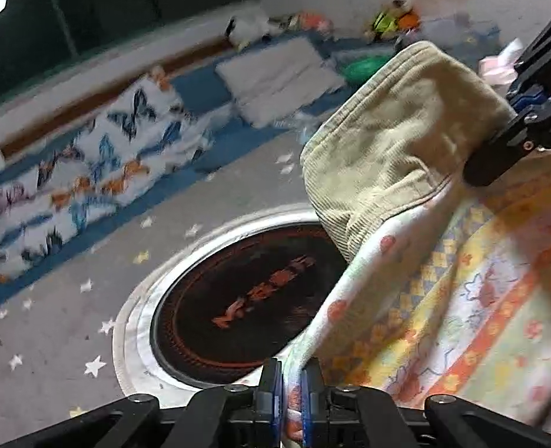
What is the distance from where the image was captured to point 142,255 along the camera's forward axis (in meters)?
0.55

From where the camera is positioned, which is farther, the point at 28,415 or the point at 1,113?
the point at 1,113

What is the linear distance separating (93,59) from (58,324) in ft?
8.06

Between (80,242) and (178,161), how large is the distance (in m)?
0.62

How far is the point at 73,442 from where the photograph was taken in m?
0.07

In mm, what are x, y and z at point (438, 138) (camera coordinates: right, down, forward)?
(76, -42, 195)

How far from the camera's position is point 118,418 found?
82 mm

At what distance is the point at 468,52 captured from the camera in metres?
1.76

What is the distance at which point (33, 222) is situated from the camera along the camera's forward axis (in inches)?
65.36

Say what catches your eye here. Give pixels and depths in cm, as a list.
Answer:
- garment (483, 296): 20.2 cm
- olive ribbed collar (394, 155): 19.2 cm
- round cooker plate (241, 302): 40.6 cm
- table (53, 338): 44.6 cm

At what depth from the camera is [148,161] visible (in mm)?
1929

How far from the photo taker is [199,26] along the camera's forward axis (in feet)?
9.08

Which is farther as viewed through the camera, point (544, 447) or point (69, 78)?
point (69, 78)

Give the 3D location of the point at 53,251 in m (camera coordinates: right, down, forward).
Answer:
(-0.890, 0.095, 1.594)

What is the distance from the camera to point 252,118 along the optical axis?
2217 millimetres

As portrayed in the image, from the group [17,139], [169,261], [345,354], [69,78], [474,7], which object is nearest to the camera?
[345,354]

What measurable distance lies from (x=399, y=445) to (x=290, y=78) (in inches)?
92.47

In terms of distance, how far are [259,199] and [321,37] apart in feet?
7.33
